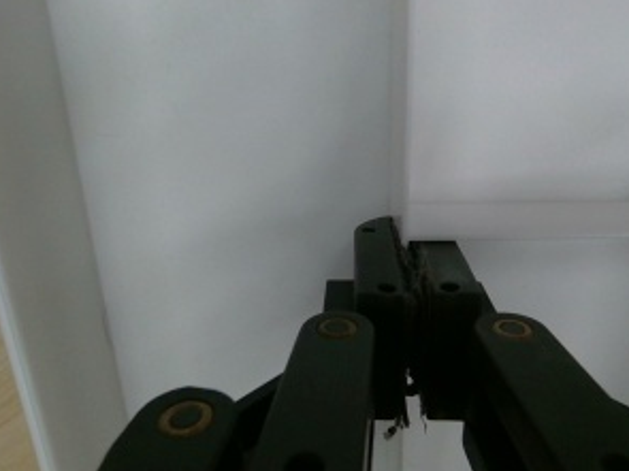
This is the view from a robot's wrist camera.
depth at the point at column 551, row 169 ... 10.4 centimeters
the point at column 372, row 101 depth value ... 10.4 centimeters
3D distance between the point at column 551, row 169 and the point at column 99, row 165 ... 10.7 centimeters
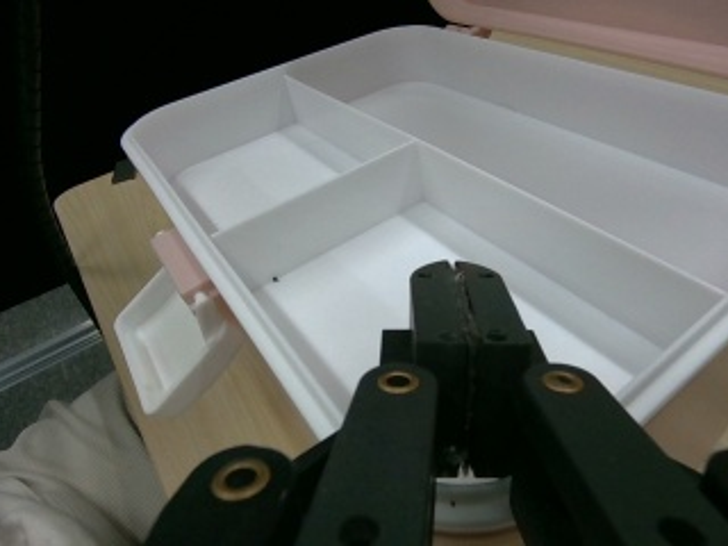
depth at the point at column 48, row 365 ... 124.9 centimeters
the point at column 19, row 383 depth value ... 122.2 centimeters
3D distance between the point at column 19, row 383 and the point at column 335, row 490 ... 143.4 centimeters
